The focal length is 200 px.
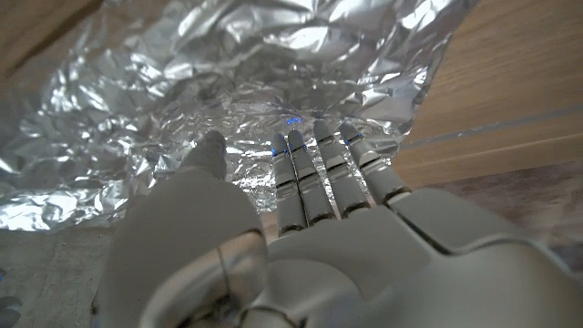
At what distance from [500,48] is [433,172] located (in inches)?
11.96

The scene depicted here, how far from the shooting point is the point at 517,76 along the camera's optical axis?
168 millimetres

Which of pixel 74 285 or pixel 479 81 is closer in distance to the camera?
pixel 479 81

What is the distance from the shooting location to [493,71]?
162 mm

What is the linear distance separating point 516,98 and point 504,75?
0.06 metres

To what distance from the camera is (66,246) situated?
0.62 m

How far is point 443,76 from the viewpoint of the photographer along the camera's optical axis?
0.536 ft

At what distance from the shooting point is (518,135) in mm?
275

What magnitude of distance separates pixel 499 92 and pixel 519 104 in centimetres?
4.3

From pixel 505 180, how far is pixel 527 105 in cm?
33.5

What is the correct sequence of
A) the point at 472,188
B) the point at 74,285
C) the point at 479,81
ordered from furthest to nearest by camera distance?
the point at 74,285
the point at 472,188
the point at 479,81

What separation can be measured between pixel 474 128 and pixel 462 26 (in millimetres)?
174

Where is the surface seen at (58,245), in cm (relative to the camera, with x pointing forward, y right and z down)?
(60.7, -68.3, 21.0)

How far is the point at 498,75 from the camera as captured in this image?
0.17 meters

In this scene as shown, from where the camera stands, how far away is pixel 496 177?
0.45 m

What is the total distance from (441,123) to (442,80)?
0.08 m

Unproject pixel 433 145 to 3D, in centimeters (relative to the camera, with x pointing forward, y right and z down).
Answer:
(28.1, 20.2, -3.1)

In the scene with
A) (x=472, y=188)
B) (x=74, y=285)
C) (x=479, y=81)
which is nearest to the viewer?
(x=479, y=81)

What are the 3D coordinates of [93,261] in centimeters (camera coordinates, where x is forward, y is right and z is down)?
(67.5, -64.4, 28.1)

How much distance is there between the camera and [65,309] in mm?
595

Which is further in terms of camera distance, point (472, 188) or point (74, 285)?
point (74, 285)

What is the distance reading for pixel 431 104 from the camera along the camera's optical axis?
0.20m
